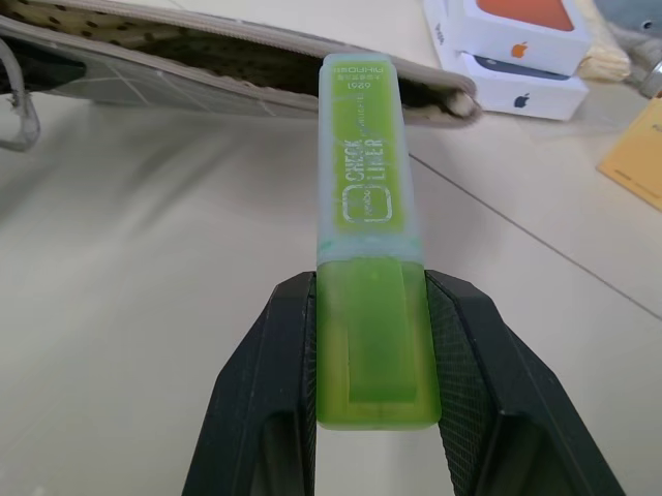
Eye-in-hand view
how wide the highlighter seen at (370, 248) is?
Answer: 2.4 cm
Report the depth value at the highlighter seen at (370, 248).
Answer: 9.1 cm
